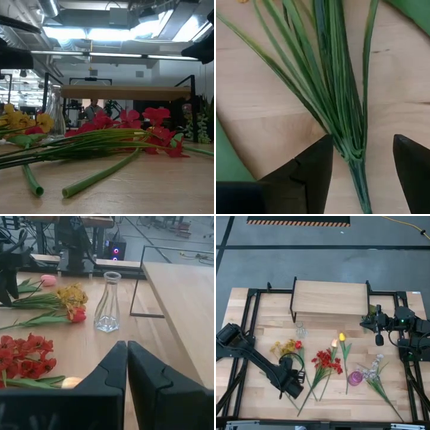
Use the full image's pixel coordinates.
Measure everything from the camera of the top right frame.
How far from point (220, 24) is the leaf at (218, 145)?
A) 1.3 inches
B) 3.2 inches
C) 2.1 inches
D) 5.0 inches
B
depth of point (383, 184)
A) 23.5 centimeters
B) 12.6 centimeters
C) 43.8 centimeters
B
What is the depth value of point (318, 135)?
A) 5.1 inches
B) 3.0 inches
A
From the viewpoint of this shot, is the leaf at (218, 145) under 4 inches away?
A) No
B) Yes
A
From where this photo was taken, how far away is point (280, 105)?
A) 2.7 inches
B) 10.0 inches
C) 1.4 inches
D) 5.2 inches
D
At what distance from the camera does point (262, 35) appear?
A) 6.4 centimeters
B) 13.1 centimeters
B
